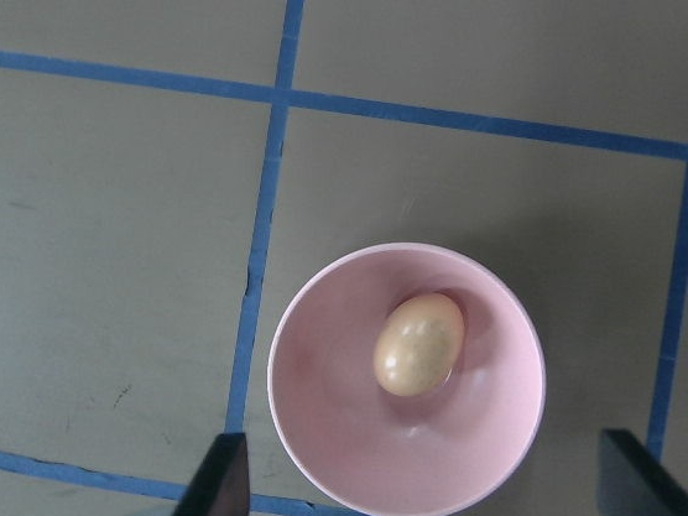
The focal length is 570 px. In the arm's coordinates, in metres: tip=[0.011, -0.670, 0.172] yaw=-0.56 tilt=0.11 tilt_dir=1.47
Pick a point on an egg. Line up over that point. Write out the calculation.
Egg: at (422, 337)
Where the gripper would land: (411, 348)
Error right in the image ≈ 0.005 m
Error up in the image ≈ 0.005 m
Image right, in the arm's axes = (cos(yaw), sin(yaw)) = (cos(-0.56), sin(-0.56)) = (0.847, -0.531)
Image up, in the arm's axes = (-sin(yaw), cos(yaw)) = (0.531, 0.847)
Move = error right * image right + error up * image up = 0.005 * (0.847, -0.531) + 0.005 * (0.531, 0.847) = (0.007, 0.002) m
New position = tip + move = (0.011, -0.670) + (0.007, 0.002) = (0.018, -0.668) m
Length of the move = sqrt(0.007^2 + 0.002^2) = 0.007 m
Lined up already (within 0.02 m)? 0.007 < 0.02, so yes
